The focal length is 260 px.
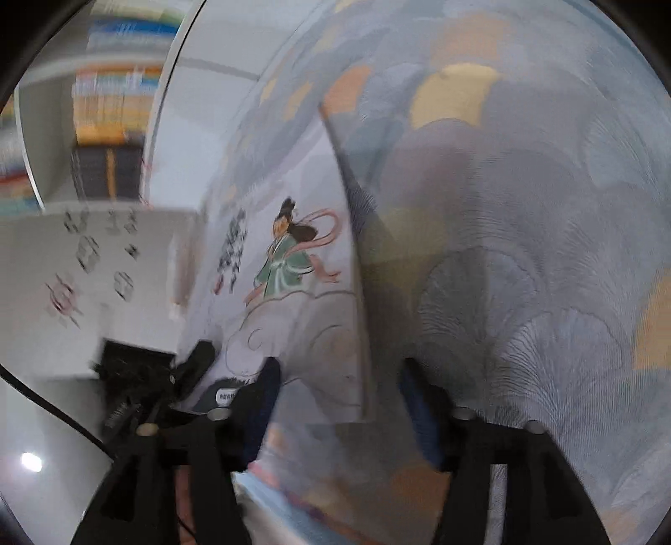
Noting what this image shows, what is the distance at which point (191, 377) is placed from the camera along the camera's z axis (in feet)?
0.490

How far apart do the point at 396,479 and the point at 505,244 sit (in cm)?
15.1

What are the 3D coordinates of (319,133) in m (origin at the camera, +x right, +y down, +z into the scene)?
(-0.015, -0.134, 0.181)

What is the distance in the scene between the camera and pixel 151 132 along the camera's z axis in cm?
36.4

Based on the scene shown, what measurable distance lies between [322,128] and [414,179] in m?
0.107

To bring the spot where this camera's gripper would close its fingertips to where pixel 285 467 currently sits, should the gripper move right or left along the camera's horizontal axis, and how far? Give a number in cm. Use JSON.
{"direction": "left", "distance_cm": 6.2}

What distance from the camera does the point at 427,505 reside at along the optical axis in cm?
11.4

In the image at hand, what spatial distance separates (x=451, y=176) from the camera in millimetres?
106

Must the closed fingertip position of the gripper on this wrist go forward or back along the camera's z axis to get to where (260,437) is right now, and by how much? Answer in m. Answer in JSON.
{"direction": "back", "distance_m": 0.050}

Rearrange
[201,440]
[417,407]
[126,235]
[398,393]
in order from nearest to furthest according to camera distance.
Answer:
[201,440]
[417,407]
[398,393]
[126,235]

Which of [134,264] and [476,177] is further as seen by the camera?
[134,264]

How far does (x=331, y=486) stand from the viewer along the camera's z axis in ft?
0.605

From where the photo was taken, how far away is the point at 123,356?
180 millimetres

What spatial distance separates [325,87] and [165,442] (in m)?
0.265

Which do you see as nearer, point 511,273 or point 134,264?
point 511,273

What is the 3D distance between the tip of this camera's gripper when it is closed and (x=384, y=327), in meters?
0.034

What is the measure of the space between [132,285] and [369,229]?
187.2 centimetres

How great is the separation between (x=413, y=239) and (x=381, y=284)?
32 mm

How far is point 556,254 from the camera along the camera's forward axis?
0.073 m

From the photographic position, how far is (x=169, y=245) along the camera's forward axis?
5.235 ft

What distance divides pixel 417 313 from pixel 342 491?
0.548 ft

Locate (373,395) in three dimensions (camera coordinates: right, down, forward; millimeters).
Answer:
(22, 61, 150)

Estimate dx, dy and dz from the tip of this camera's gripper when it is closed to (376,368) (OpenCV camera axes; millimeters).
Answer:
(22, 6, 19)

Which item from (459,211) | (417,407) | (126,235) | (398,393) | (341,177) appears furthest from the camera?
(126,235)

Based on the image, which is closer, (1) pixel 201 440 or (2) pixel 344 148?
(1) pixel 201 440

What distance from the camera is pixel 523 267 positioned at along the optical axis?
0.279 feet

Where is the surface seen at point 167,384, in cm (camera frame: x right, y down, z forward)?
(-11.8, 6.1, 14.3)
